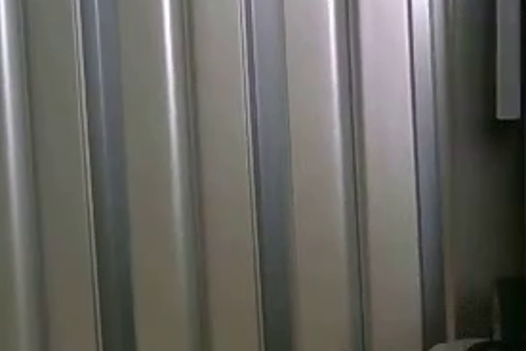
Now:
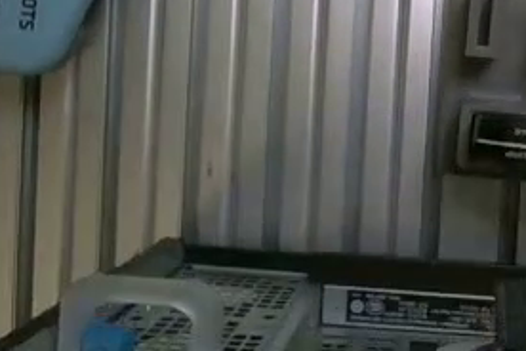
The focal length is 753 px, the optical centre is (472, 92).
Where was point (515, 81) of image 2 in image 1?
out of view
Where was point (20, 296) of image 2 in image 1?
out of view
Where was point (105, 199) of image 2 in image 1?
out of view
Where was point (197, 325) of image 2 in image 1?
out of view
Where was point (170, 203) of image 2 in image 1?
out of view
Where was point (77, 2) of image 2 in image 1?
out of view
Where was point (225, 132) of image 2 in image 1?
out of view
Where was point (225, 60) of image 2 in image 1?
out of view
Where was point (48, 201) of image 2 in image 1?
out of view
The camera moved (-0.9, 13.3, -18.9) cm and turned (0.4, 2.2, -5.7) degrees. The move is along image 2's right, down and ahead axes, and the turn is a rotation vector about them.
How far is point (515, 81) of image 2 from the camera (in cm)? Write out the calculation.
Same point in image 1: out of view, so can't triangulate
Depth ≈ 36.9 cm
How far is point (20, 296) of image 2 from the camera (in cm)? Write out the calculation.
Same point in image 1: out of view, so can't triangulate
Depth ≈ 36.5 cm
